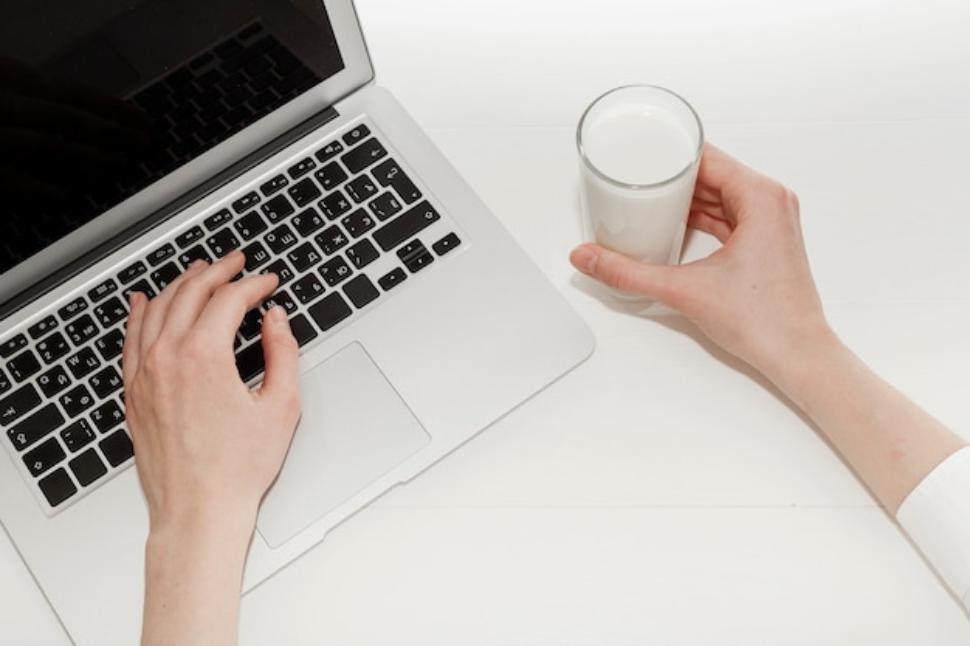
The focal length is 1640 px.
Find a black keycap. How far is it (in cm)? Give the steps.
Location: (406, 226)
Endpoints: (377, 242), (434, 209)
Size in pixels = sqrt((434 - 377)^2 + (242 - 209)^2) = 66 px
True size: about 3.8 cm
Distance = focal length * true size / size in pixels = 1640 * 3.8 / 66 = 94.4 cm
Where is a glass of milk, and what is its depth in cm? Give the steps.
Location: (639, 171)
Endpoints: (639, 85), (639, 259)
Size in pixels = 259 - 85 = 174 px
True size: about 9.3 cm
Distance = focal length * true size / size in pixels = 1640 * 9.3 / 174 = 87.7 cm
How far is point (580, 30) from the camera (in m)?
1.041
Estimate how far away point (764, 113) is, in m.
1.007
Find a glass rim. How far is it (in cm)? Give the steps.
Location: (625, 183)
Endpoints: (577, 143), (702, 135)
Size in pixels = sqrt((702 - 577)^2 + (143 - 135)^2) = 125 px
True size: about 6.6 cm
Distance = focal length * true size / size in pixels = 1640 * 6.6 / 125 = 86.6 cm
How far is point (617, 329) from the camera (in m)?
0.950
